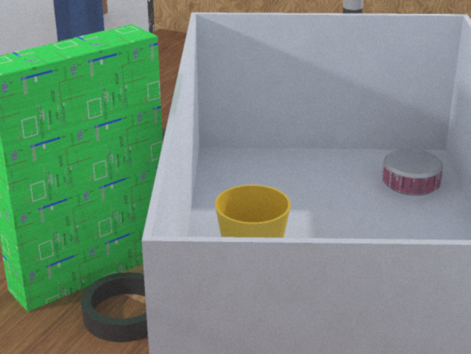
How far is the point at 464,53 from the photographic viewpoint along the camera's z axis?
1209 millimetres

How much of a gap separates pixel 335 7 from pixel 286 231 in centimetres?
66.3

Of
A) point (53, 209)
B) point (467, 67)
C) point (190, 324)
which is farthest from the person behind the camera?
point (467, 67)

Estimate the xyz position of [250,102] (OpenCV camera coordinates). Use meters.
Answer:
(0.023, -0.113, 1.294)

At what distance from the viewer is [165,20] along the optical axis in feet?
5.952

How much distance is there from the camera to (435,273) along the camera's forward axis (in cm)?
72.0

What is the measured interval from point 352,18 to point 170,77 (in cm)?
47.1

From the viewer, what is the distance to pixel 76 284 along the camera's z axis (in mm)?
1006

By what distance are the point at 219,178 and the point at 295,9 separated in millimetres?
560

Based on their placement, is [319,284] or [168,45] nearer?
[319,284]

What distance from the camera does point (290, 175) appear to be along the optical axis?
4.110ft

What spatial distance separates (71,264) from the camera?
989mm

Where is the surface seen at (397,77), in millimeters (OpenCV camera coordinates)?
(242, -149, 1268)

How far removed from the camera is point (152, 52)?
944 mm

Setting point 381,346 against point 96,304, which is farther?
point 96,304

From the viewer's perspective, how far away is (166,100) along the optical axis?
1498 mm

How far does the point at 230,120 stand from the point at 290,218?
0.756 ft
